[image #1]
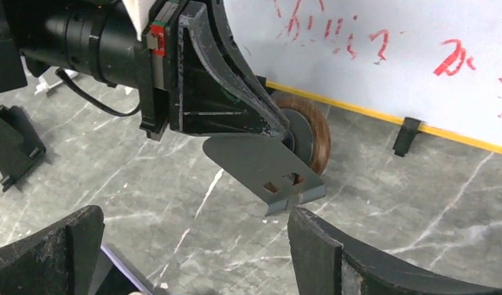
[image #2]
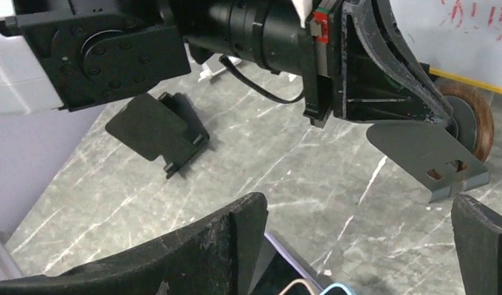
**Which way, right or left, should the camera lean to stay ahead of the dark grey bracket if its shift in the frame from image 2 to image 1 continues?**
left

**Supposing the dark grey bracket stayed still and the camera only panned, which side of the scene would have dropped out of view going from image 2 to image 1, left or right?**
left

